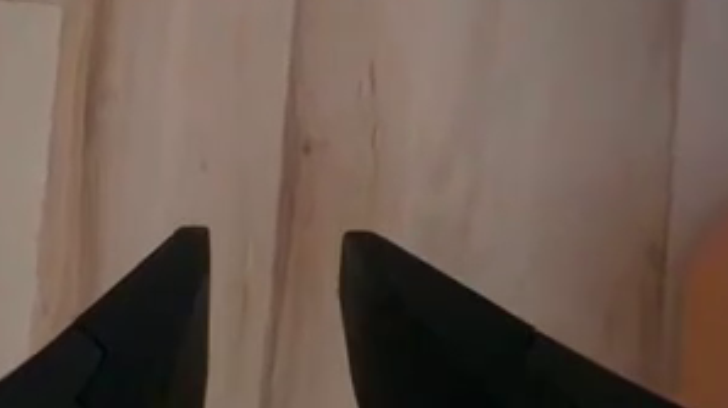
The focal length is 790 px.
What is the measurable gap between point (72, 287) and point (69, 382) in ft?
0.842

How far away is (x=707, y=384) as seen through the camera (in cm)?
27.4

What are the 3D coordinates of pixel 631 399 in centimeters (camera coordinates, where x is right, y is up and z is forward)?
(2.0, -1.5, 6.8)

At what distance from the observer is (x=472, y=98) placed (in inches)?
11.99

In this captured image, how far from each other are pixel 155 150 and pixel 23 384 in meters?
0.248

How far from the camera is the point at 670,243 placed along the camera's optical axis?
12.12 inches

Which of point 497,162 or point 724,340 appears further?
point 497,162

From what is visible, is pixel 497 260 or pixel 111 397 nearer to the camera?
pixel 111 397

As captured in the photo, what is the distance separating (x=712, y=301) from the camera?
0.279 meters

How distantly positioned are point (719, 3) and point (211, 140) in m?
0.192

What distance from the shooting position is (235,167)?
0.302 metres

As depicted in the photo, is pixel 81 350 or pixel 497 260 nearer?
pixel 81 350

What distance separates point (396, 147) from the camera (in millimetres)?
304

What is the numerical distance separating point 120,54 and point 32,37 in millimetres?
38

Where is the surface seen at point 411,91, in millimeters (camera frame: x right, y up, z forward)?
(17, 43, 304)

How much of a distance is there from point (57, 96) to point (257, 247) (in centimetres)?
10.0

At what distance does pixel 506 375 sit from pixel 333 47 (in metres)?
0.244

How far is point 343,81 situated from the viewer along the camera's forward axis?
303 mm

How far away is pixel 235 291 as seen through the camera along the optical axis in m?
0.303

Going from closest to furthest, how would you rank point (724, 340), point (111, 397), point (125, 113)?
point (111, 397) → point (724, 340) → point (125, 113)

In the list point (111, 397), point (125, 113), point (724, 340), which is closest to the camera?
point (111, 397)

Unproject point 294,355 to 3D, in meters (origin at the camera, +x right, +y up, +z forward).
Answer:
(-0.027, -0.057, 0.304)

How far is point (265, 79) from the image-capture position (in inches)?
11.88
